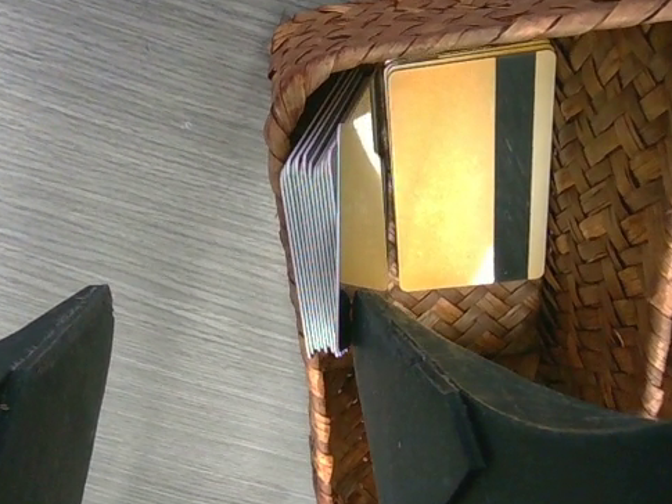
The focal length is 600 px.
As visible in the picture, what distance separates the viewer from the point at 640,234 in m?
0.172

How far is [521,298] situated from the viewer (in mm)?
250

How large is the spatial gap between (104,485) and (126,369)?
0.259ft

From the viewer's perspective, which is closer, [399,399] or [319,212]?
[399,399]

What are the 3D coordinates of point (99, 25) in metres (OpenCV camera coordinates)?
(-0.080, -0.077, 0.191)

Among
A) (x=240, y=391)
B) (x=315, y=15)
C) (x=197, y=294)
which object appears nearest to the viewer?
(x=315, y=15)

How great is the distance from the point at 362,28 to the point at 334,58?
34 mm

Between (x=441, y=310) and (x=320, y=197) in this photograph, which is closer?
(x=320, y=197)

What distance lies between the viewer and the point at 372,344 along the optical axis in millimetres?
126

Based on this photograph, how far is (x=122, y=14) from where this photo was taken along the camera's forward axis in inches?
7.48

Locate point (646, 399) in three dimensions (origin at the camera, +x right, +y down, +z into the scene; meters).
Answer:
(0.084, 0.041, 0.182)

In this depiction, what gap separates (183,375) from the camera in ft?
0.870

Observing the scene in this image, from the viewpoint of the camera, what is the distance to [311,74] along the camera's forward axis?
0.127 meters

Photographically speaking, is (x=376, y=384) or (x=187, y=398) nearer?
(x=376, y=384)

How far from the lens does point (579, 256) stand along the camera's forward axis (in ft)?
0.698

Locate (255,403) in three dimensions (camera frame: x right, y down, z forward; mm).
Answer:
(-37, 70, 276)

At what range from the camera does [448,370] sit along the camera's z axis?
0.311 ft

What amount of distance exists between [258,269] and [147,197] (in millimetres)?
53

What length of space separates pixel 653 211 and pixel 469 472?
11.5 centimetres

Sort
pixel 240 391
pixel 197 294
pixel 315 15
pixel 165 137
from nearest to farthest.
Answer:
pixel 315 15, pixel 165 137, pixel 197 294, pixel 240 391

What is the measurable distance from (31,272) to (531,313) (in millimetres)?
205

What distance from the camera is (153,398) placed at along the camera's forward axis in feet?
0.888
